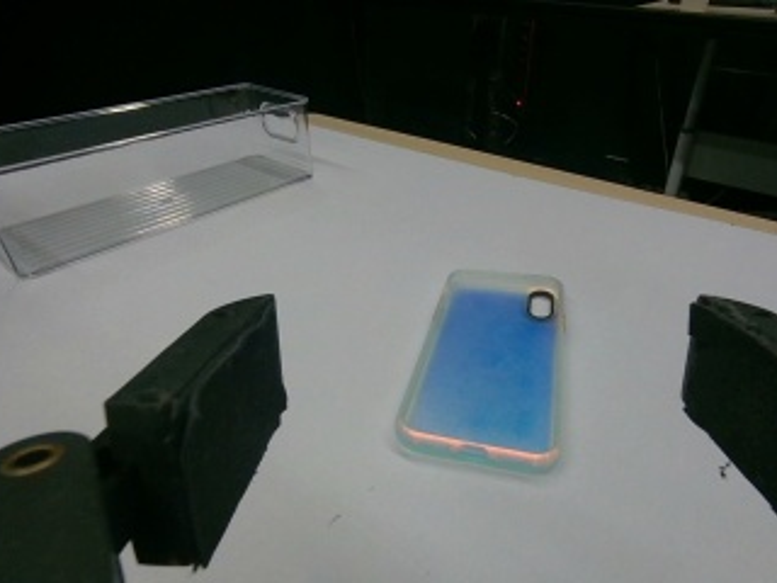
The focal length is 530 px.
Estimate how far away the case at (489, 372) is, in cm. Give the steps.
Real size ≈ 7.5 cm
Opposite edges: (417, 371), (560, 373)
Size in pixels = √((560 - 417)² + (373 - 371)²) = 143 px
Distance = focal length · real size / size in pixels = 530 · 7.5 / 143 = 27.8 cm
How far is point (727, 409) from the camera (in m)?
0.088
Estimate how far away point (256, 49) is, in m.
1.268
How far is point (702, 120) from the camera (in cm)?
156.2
